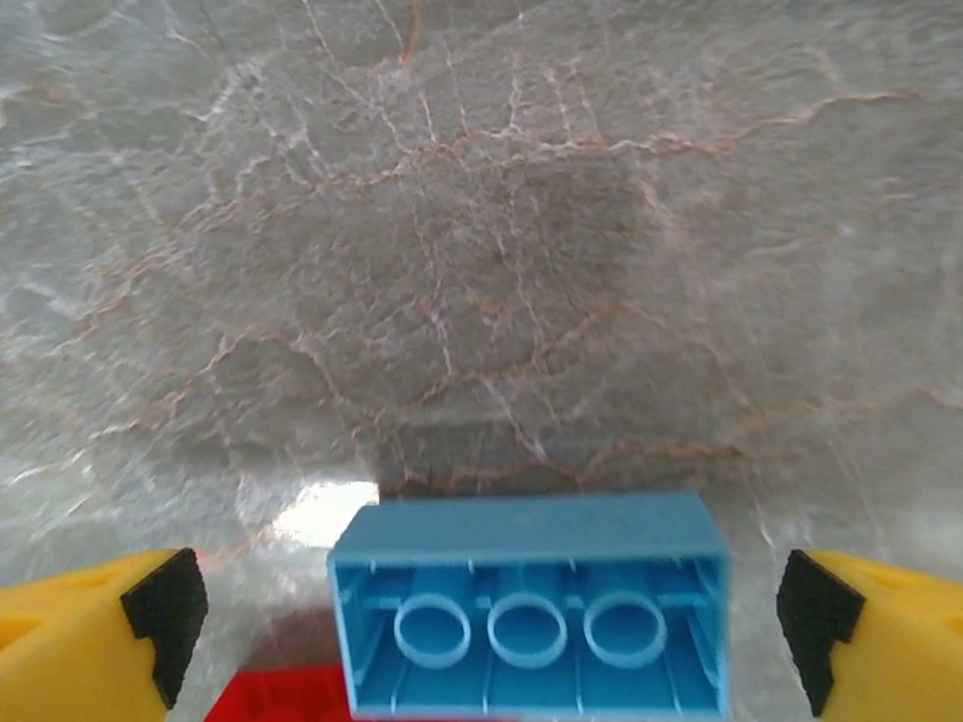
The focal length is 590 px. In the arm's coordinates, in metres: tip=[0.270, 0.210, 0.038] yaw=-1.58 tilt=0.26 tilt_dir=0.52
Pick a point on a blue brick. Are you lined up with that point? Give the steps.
Blue brick: at (527, 608)
Spot straight below the gripper: (493, 562)
Offset right in the image ~ 0.006 m
Offset up in the image ~ -0.009 m
Image right, in the arm's axes = (cos(yaw), sin(yaw)) = (cos(-1.58), sin(-1.58)) = (-0.009, -1.000)
Image up, in the arm's axes = (-sin(yaw), cos(yaw)) = (1.000, -0.009)
Move = offset right * image right + offset up * image up = 0.006 * (-0.009, -1.000) + (-0.009) * (1.000, -0.009) = (-0.009, -0.006) m
Target = tip + move = (0.270, 0.210) + (-0.009, -0.006) = (0.261, 0.204) m
Length of the move = sqrt((-0.009)**2 + (-0.006)**2) = 0.011 m
Lined up (within 0.02 m)? 0.011 < 0.02, so yes
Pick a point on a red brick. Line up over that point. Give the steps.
Red brick: at (285, 700)
Spot straight below the gripper: (493, 562)
Offset right in the image ~ -0.045 m
Offset up in the image ~ -0.043 m
Image right, in the arm's axes = (cos(yaw), sin(yaw)) = (cos(-1.58), sin(-1.58)) = (-0.009, -1.000)
Image up, in the arm's axes = (-sin(yaw), cos(yaw)) = (1.000, -0.009)
Move = offset right * image right + offset up * image up = -0.045 * (-0.009, -1.000) + (-0.043) * (1.000, -0.009) = (-0.043, 0.045) m
Target = tip + move = (0.270, 0.210) + (-0.043, 0.045) = (0.227, 0.255) m
Length of the move = sqrt((-0.043)**2 + 0.045**2) = 0.062 m
Lined up before moving (within 0.02 m)? 0.062 >= 0.02, so no
